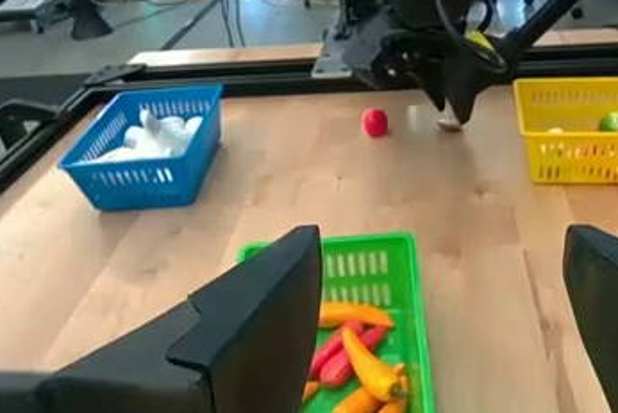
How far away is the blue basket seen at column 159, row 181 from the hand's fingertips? The blue basket seen at column 159, row 181 sits 44.7 centimeters from the gripper's fingertips.
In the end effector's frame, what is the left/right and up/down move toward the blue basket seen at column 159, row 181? The sideways and vertical offset from the gripper's axis to the blue basket seen at column 159, row 181 is 21.4 centimeters left and 13.3 centimeters down.
